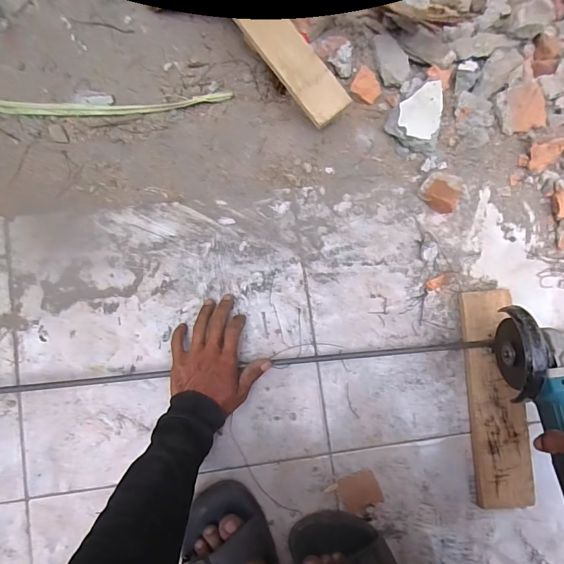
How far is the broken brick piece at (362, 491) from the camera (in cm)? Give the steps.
Endpoints: (348, 475), (367, 517)
Real size: about 6.2 cm
Apparent size = sqrt((367 - 348)^2 + (517 - 475)^2) = 46 px
Focal length: about 390 px
Depth = focal length * real size / apparent size = 390 * 6.2 / 46 = 52.6 cm
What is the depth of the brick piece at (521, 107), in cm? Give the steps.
Endpoints: (497, 113), (546, 102)
Real size: about 7.3 cm
Apparent size = sqrt((546 - 497)^2 + (113 - 102)^2) = 50 px
Depth = focal length * real size / apparent size = 390 * 7.3 / 50 = 56.9 cm
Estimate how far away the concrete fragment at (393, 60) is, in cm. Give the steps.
Endpoints: (386, 34), (398, 87)
Real size: about 8.7 cm
Apparent size = sqrt((398 - 386)^2 + (87 - 34)^2) = 54 px
Depth = focal length * real size / apparent size = 390 * 8.7 / 54 = 62.8 cm
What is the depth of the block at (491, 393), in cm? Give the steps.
Endpoints: (486, 290), (506, 509)
Real size: about 30.1 cm
Apparent size = sqrt((506 - 486)^2 + (509 - 290)^2) = 220 px
Depth = focal length * real size / apparent size = 390 * 30.1 / 220 = 53.4 cm
